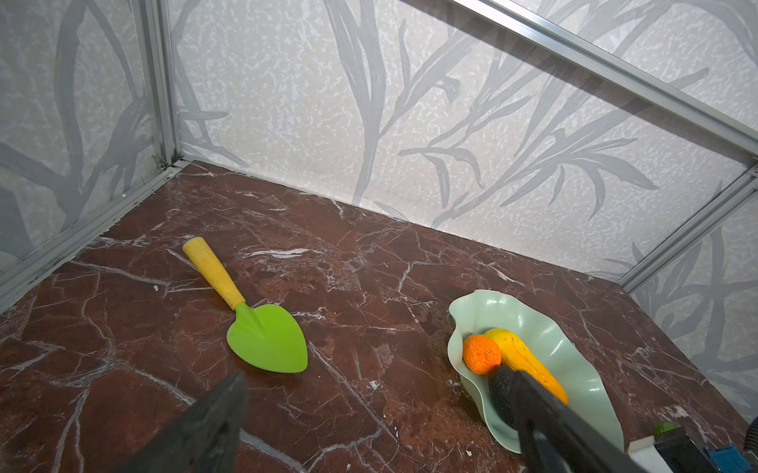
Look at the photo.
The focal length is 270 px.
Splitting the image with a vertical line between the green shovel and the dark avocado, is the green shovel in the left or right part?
left
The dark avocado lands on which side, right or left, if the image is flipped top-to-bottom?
right
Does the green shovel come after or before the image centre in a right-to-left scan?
after
